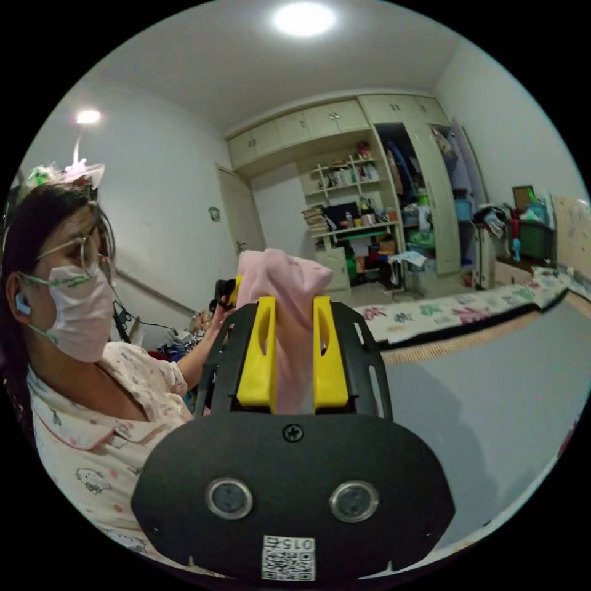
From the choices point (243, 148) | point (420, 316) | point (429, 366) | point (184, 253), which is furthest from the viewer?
point (243, 148)

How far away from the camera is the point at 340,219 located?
2.743 meters

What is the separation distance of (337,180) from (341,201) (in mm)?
417

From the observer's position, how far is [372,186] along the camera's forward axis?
2669 millimetres

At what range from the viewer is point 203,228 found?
2029 millimetres

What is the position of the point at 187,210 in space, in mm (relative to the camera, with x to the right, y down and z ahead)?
(-1354, -1105, 1763)

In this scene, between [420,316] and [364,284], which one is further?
[364,284]

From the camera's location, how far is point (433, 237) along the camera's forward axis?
2135 millimetres

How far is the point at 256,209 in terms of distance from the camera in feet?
11.055

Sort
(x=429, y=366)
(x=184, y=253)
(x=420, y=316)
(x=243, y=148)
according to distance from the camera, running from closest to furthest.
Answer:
1. (x=429, y=366)
2. (x=420, y=316)
3. (x=184, y=253)
4. (x=243, y=148)

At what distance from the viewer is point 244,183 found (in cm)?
296.6

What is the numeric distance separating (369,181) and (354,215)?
0.760 metres

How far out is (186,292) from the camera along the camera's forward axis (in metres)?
1.749

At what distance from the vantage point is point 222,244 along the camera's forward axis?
7.777 feet

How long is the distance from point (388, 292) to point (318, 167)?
2.612 m

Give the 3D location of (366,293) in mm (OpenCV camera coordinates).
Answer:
(1207, -74, 2774)

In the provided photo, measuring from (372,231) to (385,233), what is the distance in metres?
0.248

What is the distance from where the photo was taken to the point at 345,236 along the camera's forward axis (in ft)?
8.884

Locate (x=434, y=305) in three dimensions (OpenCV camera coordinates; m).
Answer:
(0.786, 0.041, 0.790)

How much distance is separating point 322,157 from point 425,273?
2851 mm

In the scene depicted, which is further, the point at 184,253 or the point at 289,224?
the point at 289,224

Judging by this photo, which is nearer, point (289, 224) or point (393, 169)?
point (393, 169)

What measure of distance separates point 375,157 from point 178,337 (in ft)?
12.677
